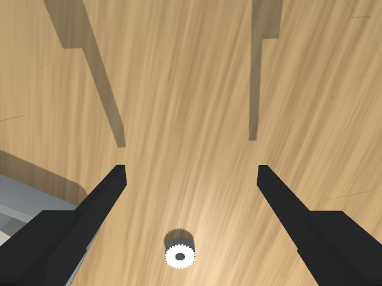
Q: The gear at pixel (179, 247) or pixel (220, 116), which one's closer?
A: Pixel (220, 116) is in front.
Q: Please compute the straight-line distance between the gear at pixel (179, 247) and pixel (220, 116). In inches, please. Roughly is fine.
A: It's about 5 in.
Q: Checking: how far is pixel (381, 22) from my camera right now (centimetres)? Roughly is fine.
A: Its depth is about 14 cm.
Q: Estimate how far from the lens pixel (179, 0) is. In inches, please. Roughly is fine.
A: It's 5 in away.
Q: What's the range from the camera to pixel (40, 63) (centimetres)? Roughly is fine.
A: It's 14 cm away.
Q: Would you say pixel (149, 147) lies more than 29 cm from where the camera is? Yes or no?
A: No.
